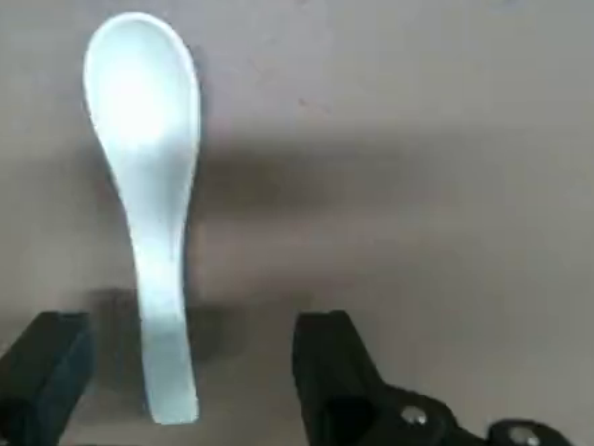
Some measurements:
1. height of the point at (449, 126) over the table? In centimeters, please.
0.0 centimeters
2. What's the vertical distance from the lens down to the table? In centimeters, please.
18.2 centimeters
